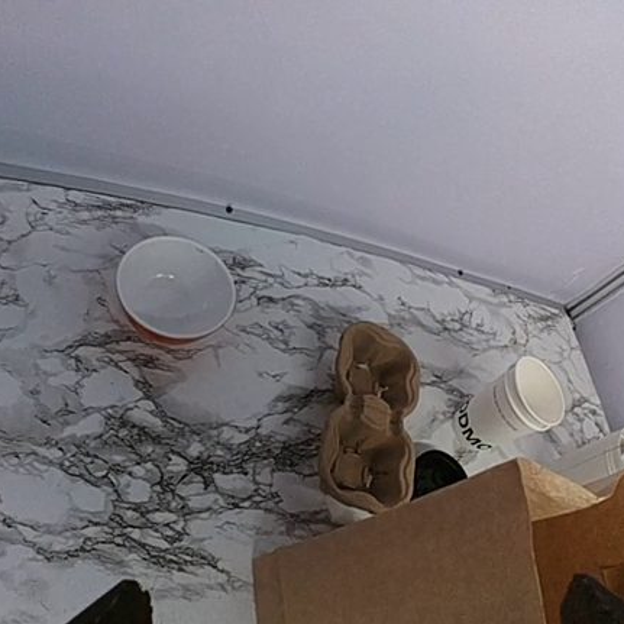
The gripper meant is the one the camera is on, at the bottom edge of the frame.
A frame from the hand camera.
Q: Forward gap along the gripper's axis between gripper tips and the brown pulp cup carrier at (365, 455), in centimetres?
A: 36.0 centimetres.
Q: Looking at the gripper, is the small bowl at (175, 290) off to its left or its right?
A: Left.
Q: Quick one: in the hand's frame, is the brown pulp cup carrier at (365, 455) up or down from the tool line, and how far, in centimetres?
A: Down: 22.1 centimetres.
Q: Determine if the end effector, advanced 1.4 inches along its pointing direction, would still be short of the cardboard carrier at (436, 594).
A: Yes.
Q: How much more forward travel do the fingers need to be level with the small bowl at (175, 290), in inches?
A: 15.5 inches.
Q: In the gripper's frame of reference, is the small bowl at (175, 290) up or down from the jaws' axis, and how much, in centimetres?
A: Down: 4.7 centimetres.
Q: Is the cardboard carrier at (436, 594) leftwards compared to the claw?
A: No.
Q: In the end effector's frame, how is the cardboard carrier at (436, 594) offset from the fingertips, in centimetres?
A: Right: 3.7 centimetres, then down: 9.2 centimetres, then forward: 7.5 centimetres.
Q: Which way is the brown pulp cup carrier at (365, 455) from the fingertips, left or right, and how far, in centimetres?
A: Right: 1.4 centimetres.
